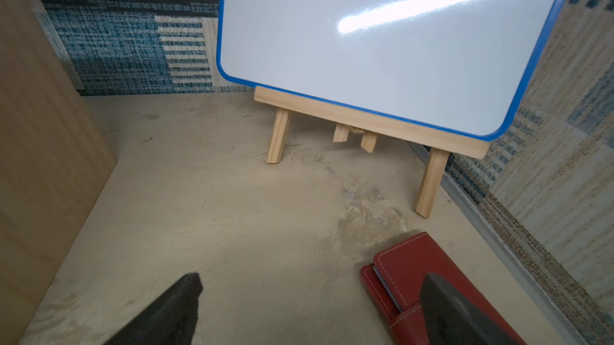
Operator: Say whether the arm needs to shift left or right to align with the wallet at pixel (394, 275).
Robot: right
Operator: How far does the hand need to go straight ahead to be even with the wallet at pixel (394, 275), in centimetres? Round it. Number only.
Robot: 6
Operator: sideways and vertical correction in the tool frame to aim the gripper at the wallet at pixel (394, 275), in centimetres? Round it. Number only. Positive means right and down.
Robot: (6, 7)
